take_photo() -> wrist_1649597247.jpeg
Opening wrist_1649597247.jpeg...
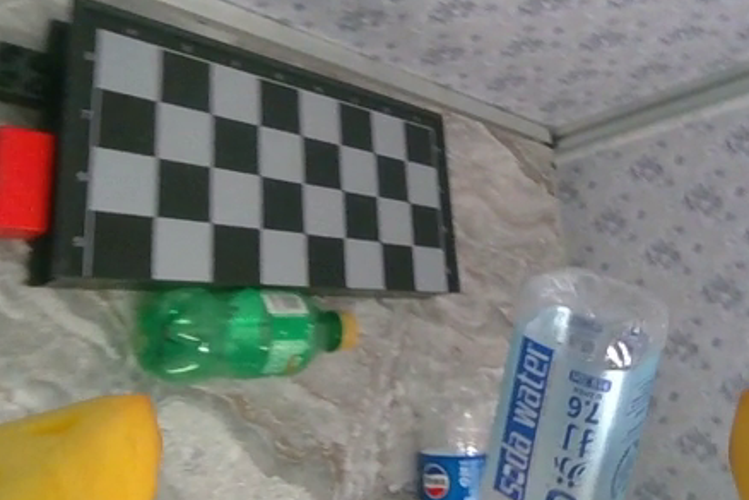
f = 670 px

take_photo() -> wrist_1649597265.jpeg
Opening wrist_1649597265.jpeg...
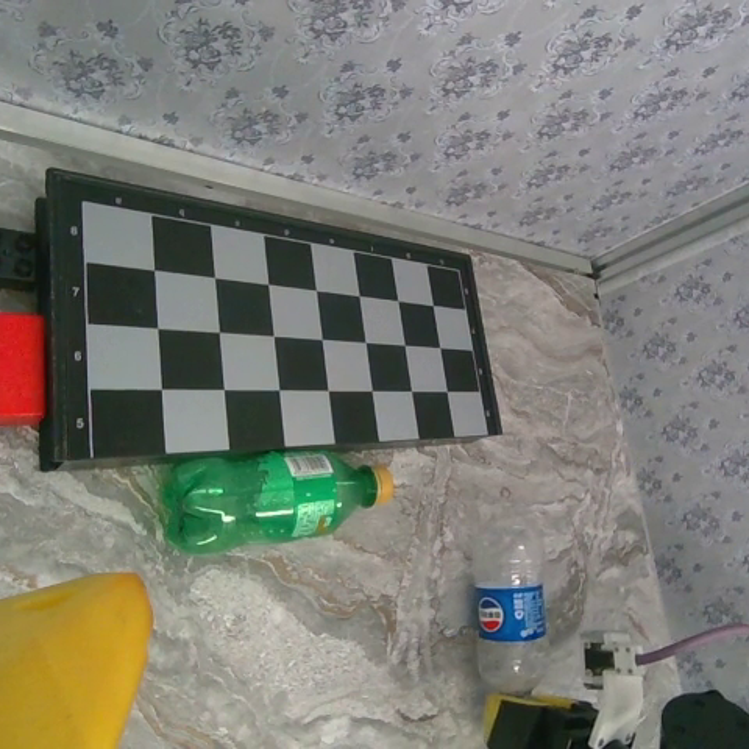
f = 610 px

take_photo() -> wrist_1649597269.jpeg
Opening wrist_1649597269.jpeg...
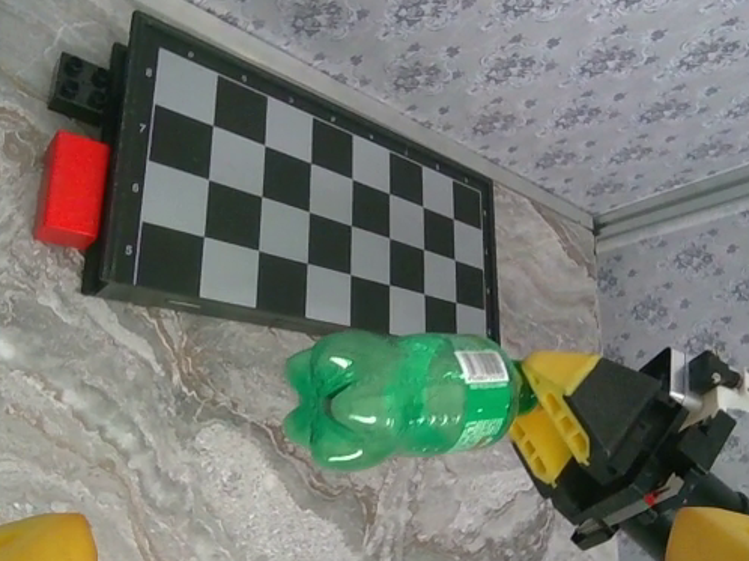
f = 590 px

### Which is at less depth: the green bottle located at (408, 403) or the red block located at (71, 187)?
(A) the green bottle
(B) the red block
(A) the green bottle

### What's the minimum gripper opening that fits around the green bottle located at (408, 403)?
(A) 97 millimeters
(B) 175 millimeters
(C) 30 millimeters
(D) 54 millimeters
(D) 54 millimeters

